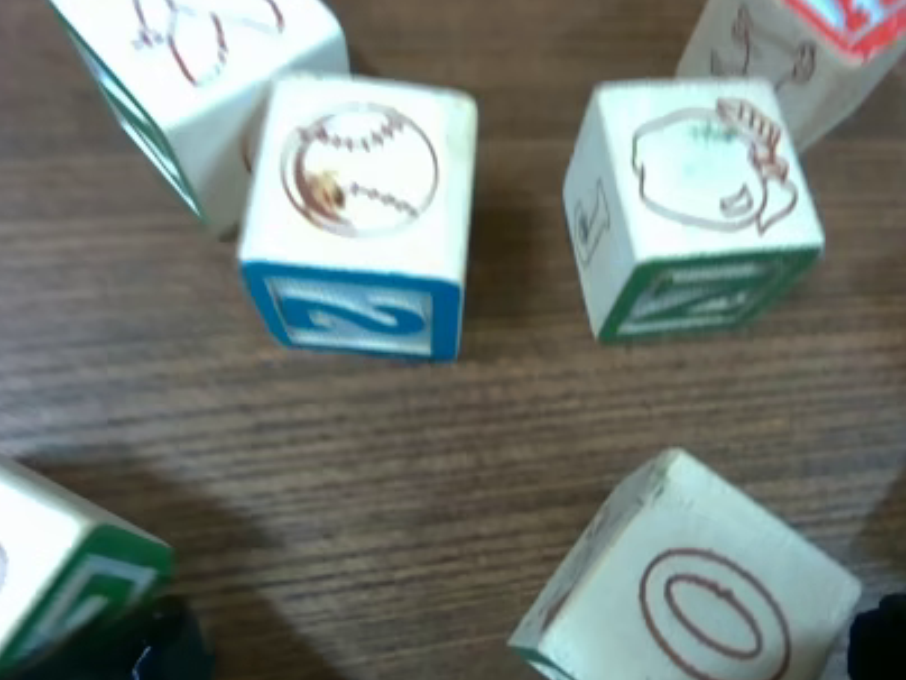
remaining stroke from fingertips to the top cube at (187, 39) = 5 centimetres.
